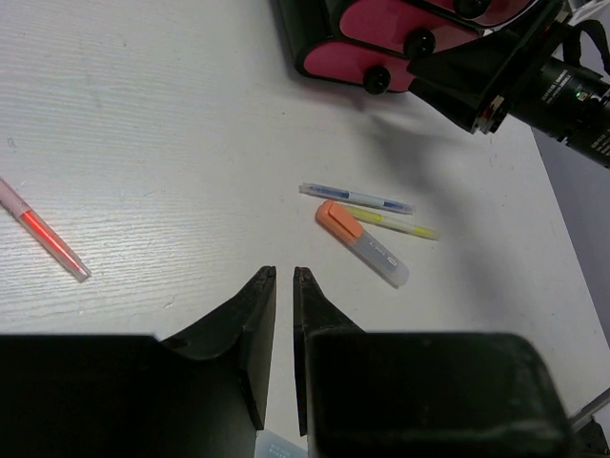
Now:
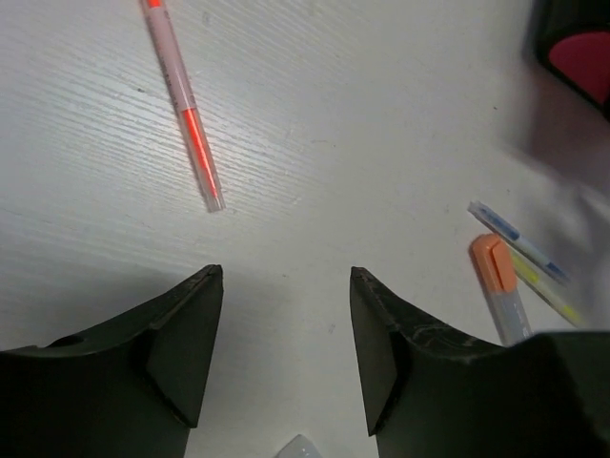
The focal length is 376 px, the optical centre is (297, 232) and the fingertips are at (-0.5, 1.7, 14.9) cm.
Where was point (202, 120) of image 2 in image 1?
[42, 216]
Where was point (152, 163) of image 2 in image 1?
[12, 266]
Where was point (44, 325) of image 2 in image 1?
out of view
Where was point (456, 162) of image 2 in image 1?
[272, 163]
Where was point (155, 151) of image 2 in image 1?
[11, 255]
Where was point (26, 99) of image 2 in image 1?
out of view
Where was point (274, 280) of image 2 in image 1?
[162, 310]
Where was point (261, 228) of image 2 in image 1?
[132, 276]
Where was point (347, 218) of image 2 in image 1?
[201, 238]
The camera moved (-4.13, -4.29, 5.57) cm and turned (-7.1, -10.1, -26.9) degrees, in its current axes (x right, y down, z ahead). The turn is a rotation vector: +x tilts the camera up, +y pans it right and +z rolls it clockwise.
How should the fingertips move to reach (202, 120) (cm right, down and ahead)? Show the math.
Match in image 1: (42, 216)
Lens distortion: small, but the point shifts too little to triangulate reliably
Estimated depth ≈ 19.5 cm
Right of the camera = (x − centre x) × depth ÷ focal length = (202 − 297) × 19.5 ÷ 376 = -4.9 cm
Down from the camera = (y − centre y) × depth ÷ focal length = (120 − 232) × 19.5 ÷ 376 = -5.8 cm
From the fingertips = (right, down, depth) − fingertips = (-4.9, -5.8, 19.5) − (-0.5, 1.7, 14.9) = (-4.4, -7.5, 4.6) cm
Between the fingers? no
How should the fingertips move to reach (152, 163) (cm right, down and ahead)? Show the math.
Match in image 1: (12, 266)
Lens distortion: small
Without the rotation = (12, 266) rotated by (7.1, 10.1, 26.9) degrees = (123, 113)
Parallax in y = 113 − 163 = -50 px
Pixels from centre = 113 − 232 = -119 px
Depth = (focal length × move down − pixels from centre × move ahead) ÷ parallax = (376 × (-4.29) − (-119) × 5.57) ÷ (-50) = (-1613.04 − (-662.83)) ÷ (-50) = -950.21 ÷ (-50) = 19.0 cm
Right of the camera = (x − centre x) × depth ÷ focal length = (152 − 297) × 19.0 ÷ 376 = -7.3 cm
Down from the camera = (y − centre y) × depth ÷ focal length = (163 − 232) × 19.0 ÷ 376 = -3.5 cm
From the fingertips = (right, down, depth) − fingertips = (-7.3, -3.5, 19.0) − (-0.5, 1.7, 14.9) = (-6.8, -5.2, 4.1) cm
Between the fingers? no
